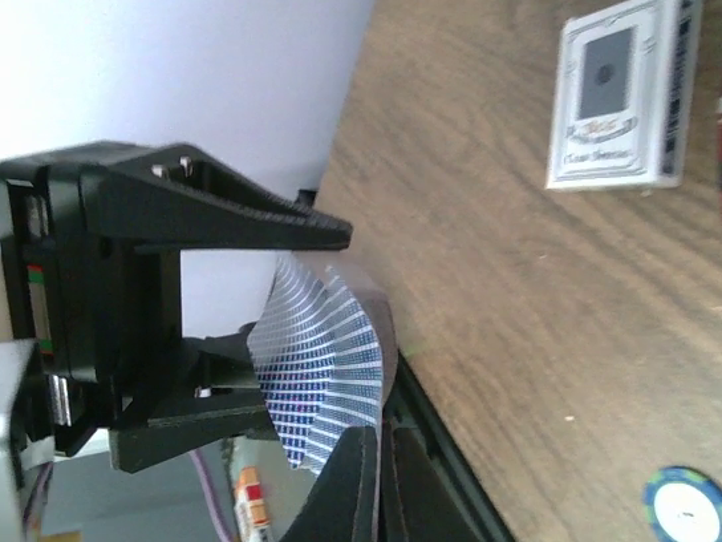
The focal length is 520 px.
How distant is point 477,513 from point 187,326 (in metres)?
0.509

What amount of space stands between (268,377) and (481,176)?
24.1 cm

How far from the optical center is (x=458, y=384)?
377 millimetres

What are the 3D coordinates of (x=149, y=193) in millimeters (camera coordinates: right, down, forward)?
(-60, -22, 147)

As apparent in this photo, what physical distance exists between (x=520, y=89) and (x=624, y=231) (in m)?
0.124

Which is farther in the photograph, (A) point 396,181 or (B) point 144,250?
(A) point 396,181

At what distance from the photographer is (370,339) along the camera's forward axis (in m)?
0.111

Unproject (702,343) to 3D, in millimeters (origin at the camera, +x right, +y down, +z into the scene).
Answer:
(152, 32, 226)

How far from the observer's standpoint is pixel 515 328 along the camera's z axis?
328mm

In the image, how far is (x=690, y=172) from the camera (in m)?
0.234

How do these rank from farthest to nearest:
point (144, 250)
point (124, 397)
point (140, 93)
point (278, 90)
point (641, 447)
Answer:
point (278, 90) → point (140, 93) → point (641, 447) → point (124, 397) → point (144, 250)

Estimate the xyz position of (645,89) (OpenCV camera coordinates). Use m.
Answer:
(0.131, -0.084, 0.234)

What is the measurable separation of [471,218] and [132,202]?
268 mm

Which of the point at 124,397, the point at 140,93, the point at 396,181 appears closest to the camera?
the point at 124,397

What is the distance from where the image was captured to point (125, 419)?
174 millimetres

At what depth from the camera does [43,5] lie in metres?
0.469

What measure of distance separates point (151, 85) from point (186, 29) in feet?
0.223

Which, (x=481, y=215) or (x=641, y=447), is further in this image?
(x=481, y=215)

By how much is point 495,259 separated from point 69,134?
1.498 ft

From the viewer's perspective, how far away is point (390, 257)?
469 millimetres

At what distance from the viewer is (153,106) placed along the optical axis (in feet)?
1.814

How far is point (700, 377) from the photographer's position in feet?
0.741

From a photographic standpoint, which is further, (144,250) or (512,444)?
(512,444)
